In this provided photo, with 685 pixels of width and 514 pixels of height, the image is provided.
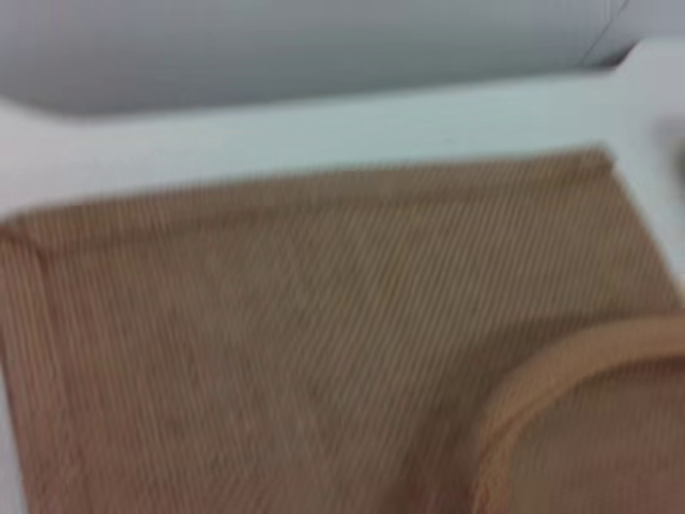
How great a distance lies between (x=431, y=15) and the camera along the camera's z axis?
1.069 feet
